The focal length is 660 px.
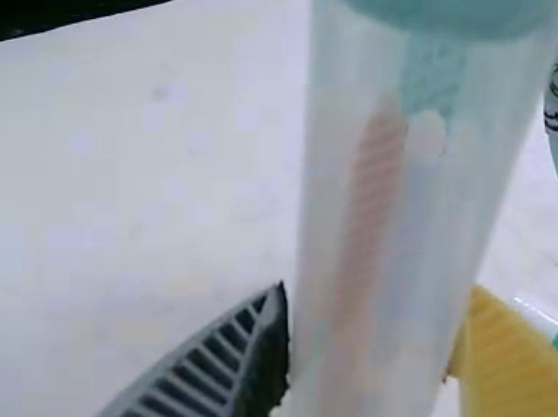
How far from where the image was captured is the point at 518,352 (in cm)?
11.0

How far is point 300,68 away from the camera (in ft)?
1.298

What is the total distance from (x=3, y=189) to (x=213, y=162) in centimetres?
10.2

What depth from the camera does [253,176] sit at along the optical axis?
1.097ft

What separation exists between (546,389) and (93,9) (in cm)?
61.4

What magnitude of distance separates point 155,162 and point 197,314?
9.9 centimetres

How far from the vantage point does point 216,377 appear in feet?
0.352

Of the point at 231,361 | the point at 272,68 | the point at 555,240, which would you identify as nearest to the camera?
the point at 231,361

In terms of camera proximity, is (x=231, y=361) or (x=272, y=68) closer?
(x=231, y=361)

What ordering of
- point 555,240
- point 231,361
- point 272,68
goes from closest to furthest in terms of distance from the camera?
1. point 231,361
2. point 555,240
3. point 272,68

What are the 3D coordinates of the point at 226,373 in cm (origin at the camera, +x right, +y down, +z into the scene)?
(-0.8, 2.6, 10.9)

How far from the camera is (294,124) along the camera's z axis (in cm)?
36.3

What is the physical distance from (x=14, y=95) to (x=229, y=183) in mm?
150

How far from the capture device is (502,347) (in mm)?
112

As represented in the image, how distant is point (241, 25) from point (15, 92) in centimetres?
14.0

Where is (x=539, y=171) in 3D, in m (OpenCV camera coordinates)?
(0.128, -0.018, 0.320)

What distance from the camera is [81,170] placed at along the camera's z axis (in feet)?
1.133

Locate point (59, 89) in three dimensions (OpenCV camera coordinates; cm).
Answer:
(-12.6, -6.9, 39.4)

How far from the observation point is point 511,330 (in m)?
0.116

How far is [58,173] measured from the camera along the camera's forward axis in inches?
13.61

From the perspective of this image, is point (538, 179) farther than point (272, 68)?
No

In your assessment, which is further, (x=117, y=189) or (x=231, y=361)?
(x=117, y=189)

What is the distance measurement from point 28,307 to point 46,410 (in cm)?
5.0
